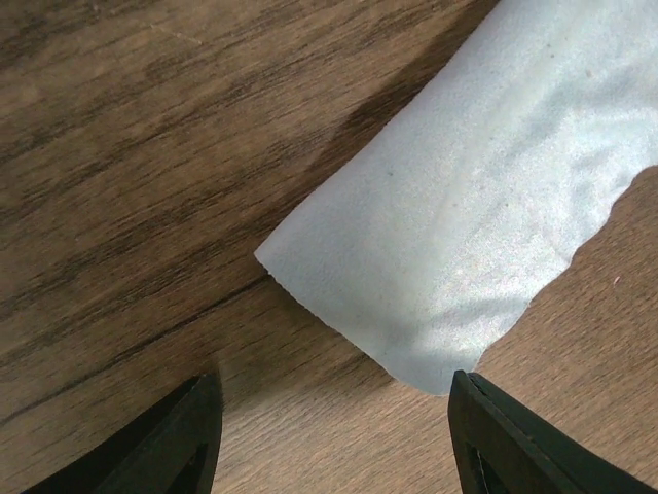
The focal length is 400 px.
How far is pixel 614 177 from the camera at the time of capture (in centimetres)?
10.5

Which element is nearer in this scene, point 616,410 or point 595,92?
point 595,92

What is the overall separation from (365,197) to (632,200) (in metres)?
0.081

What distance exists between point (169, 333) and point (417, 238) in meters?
0.061

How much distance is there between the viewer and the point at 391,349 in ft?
0.338

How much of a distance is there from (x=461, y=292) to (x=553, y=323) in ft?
0.124

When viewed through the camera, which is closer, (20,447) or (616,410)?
(20,447)

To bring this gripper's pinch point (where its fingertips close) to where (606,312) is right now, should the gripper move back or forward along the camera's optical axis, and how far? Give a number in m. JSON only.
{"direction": "forward", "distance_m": 0.027}

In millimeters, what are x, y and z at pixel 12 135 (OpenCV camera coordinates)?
(-59, -21, 73)

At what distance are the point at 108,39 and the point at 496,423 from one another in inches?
3.84

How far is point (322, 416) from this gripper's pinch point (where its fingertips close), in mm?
15

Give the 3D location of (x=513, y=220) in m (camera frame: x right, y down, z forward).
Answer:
(0.045, -0.007, 0.100)

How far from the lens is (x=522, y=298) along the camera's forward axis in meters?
0.108

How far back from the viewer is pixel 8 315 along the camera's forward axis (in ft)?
0.267

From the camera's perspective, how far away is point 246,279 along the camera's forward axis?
9.2 cm

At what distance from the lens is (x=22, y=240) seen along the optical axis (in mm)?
78

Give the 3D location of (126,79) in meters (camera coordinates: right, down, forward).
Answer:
(-0.039, -0.032, 0.076)

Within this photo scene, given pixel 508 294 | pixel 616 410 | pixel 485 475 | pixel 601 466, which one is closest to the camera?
pixel 601 466

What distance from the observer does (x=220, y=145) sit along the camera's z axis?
0.083 meters

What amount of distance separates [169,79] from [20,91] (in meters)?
0.026

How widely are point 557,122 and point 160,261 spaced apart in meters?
0.097

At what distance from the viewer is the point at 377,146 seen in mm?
89

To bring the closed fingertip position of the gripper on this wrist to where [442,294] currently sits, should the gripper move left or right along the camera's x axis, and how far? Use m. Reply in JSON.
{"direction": "right", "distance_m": 0.027}

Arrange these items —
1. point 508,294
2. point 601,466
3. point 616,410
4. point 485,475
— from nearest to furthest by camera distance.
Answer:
1. point 601,466
2. point 485,475
3. point 508,294
4. point 616,410

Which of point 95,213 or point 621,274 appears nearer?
point 95,213

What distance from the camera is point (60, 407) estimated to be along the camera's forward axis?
0.089m

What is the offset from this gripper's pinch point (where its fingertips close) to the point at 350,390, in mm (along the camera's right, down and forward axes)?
(4, 2, 11)
